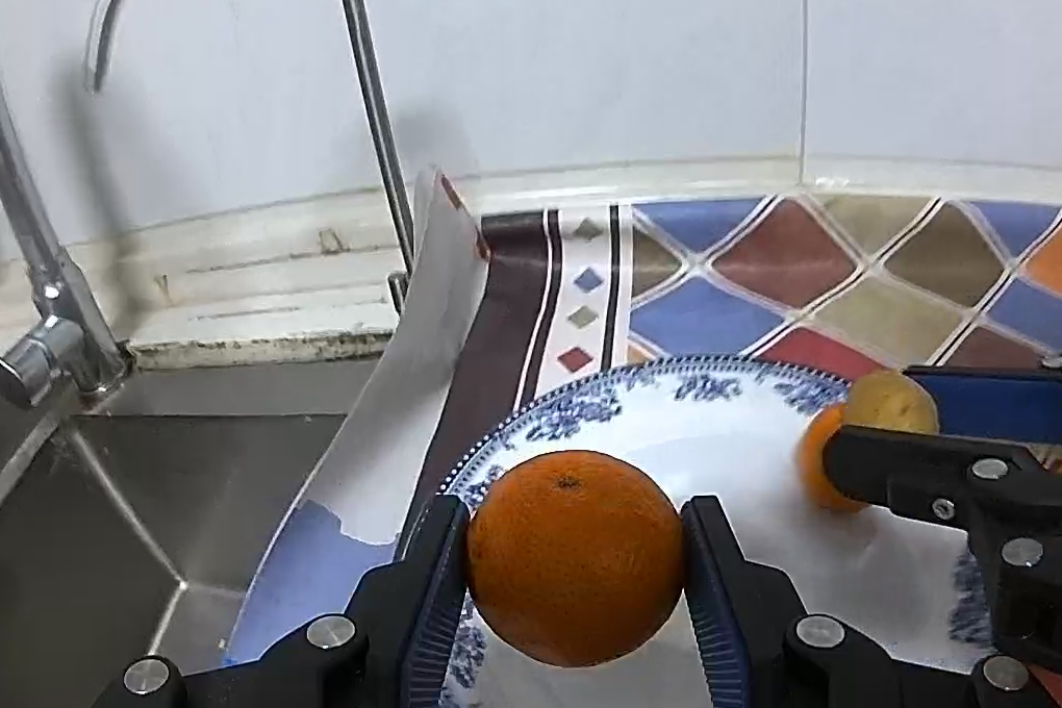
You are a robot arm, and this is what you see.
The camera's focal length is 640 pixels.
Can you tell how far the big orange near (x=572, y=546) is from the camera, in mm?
Approximately 101 mm.
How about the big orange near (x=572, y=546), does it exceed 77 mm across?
no
